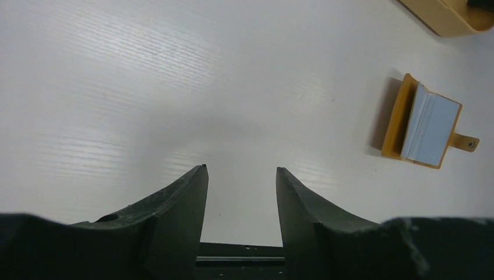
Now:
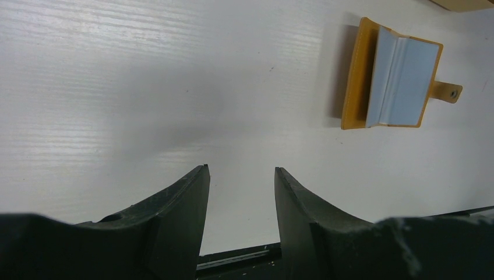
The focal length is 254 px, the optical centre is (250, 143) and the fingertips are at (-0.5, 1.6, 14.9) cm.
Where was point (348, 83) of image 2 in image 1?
[390, 120]
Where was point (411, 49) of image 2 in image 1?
[438, 103]
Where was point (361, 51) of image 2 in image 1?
[402, 98]
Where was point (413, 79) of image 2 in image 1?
[437, 127]
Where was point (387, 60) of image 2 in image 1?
[418, 109]
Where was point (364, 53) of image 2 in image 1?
[404, 100]
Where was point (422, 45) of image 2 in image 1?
[446, 102]
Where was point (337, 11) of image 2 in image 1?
[384, 66]
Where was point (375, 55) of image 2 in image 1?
[413, 103]
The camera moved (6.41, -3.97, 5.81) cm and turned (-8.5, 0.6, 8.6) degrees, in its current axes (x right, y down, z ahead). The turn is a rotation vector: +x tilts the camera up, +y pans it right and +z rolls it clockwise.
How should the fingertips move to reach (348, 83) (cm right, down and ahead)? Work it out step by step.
Same point in image 1: (390, 120)
Lens distortion: small
Without the rotation = (390, 120) rotated by (8.5, -0.6, -8.6) degrees = (383, 60)
Parallax in x = 383 − 348 = 35 px
Pixels from centre = 383 − 250 = 133 px
Depth = (focal length × move right − pixels from centre × move ahead) ÷ parallax = (254 × 6.41 − 133 × 5.81) ÷ 35 = (1628.14 − 772.73) ÷ 35 = 855.41 ÷ 35 = 24.4 cm
Right of the camera = (x − centre x) × depth ÷ focal length = (348 − 250) × 24.4 ÷ 254 = 9.4 cm
Down from the camera = (y − centre y) × depth ÷ focal length = (83 − 143) × 24.4 ÷ 254 = -5.8 cm
Offset = (right, down, depth) − fingertips = (9.4, -5.8, 24.4) − (-0.5, 1.6, 14.9) = (9.9, -7.4, 9.5) cm
Is that point where the fingertips would close? no
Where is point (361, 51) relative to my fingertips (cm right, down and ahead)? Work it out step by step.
Same point in image 1: (402, 98)
Lens distortion: small
Without the rotation = (402, 98) rotated by (8.5, -0.6, -8.6) degrees = (394, 35)
Parallax in x = 394 − 361 = 33 px
Pixels from centre = 394 − 250 = 144 px
Depth = (focal length × move right − pixels from centre × move ahead) ÷ parallax = (254 × 6.41 − 144 × 5.81) ÷ 33 = (1628.14 − 836.64) ÷ 33 = 791.5 ÷ 33 = 24.0 cm
Right of the camera = (x − centre x) × depth ÷ focal length = (361 − 250) × 24.0 ÷ 254 = 10.5 cm
Down from the camera = (y − centre y) × depth ÷ focal length = (51 − 143) × 24.0 ÷ 254 = -8.7 cm
Offset = (right, down, depth) − fingertips = (10.5, -8.7, 24.0) − (-0.5, 1.6, 14.9) = (11.0, -10.3, 9.1) cm
Is that point where the fingertips would close? no
